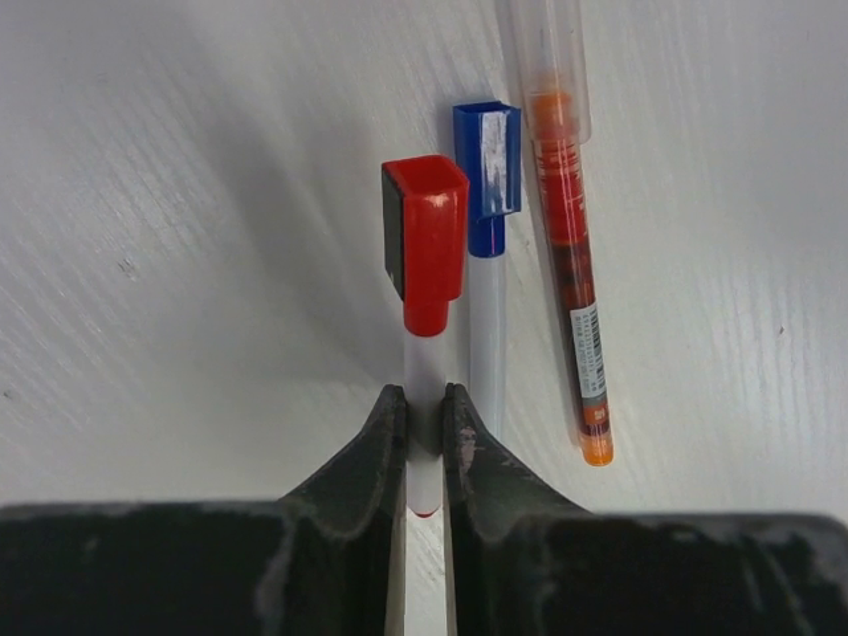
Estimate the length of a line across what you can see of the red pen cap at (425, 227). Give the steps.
True size: about 3.4 cm
Edge pixels: (424, 157), (429, 335)
Size in pixels = sqrt((429 - 424)^2 + (335 - 157)^2) = 178 px
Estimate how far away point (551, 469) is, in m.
0.181
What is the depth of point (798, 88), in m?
0.140
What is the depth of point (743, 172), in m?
0.147
